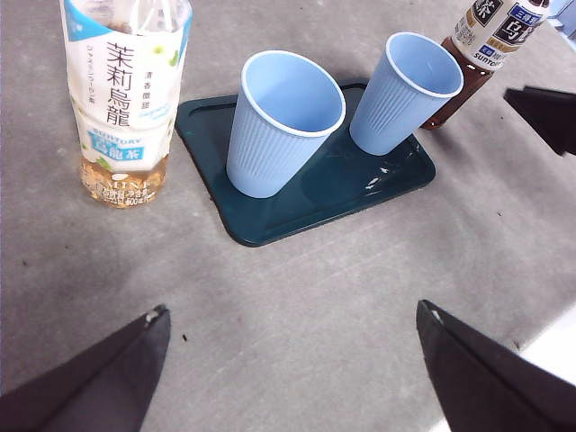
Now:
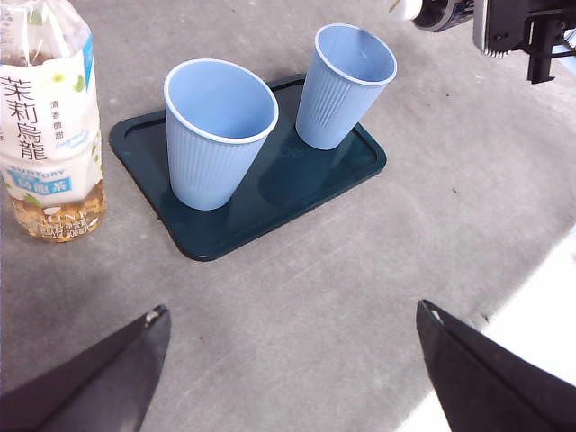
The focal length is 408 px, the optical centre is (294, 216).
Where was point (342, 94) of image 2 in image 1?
[405, 101]
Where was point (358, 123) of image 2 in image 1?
[412, 134]
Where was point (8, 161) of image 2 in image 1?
[92, 123]
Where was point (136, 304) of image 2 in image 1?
[181, 278]
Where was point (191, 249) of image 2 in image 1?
[238, 233]
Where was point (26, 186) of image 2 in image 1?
[102, 150]
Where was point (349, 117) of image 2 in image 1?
[407, 126]
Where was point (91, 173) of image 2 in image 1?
[162, 146]
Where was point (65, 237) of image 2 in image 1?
[124, 204]
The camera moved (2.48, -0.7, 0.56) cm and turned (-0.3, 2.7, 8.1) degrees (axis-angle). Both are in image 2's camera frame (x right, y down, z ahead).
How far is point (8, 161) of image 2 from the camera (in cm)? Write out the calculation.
In image 1: (92, 123)
Lens distortion: small
Without the rotation = (92, 123) rotated by (0.3, -2.7, -8.1) degrees = (56, 150)
Shift in x = 56 - 8 = 48 px
Pixels from centre = 56 - 294 = -238 px
Depth = (focal length * move right - pixels from centre * move ahead) / shift = (408 * 2.48 - (-238) * 0.56) / 48 = (1011.84 - (-133.28)) / 48 = 1145.12 / 48 = 23.9 cm
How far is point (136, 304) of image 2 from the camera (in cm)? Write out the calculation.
In image 1: (181, 278)
Lens distortion: small
Without the rotation = (181, 278) rotated by (0.3, -2.7, -8.1) degrees = (170, 294)
Shift in x = 170 - 136 = 34 px
Pixels from centre = 170 - 294 = -124 px
Depth = (focal length * move right - pixels from centre * move ahead) / shift = (408 * 2.48 - (-124) * 0.56) / 34 = (1011.84 - (-69.44)) / 34 = 1081.28 / 34 = 31.8 cm
